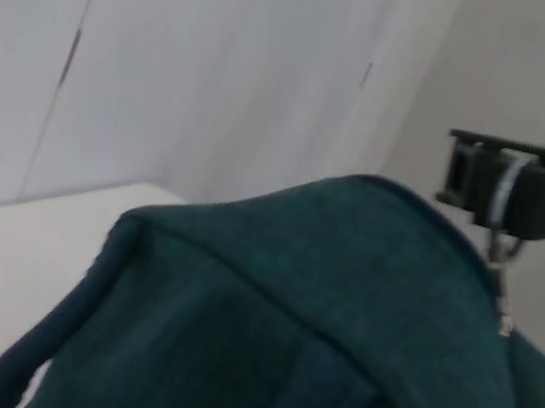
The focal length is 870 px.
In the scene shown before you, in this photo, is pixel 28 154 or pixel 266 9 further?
pixel 266 9

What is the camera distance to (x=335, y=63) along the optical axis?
1182 mm

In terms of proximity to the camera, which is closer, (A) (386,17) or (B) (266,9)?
(B) (266,9)

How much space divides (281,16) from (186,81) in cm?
17.3

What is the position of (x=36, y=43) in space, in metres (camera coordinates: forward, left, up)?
(0.613, 0.168, 0.114)

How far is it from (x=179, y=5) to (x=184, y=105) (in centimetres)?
12.8

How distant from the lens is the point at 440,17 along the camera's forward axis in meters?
1.552

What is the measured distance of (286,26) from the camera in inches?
38.58

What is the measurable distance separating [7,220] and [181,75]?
240 mm

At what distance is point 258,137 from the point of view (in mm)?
1071

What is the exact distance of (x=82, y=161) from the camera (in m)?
0.746

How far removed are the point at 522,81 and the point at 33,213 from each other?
1.162m

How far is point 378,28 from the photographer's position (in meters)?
1.274

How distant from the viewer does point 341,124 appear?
134.5 cm

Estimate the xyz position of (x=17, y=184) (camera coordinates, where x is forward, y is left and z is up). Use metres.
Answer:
(0.680, 0.199, 0.015)

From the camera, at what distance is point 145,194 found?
82.9 cm

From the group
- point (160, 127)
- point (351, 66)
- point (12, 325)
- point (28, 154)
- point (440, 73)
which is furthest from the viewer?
point (440, 73)

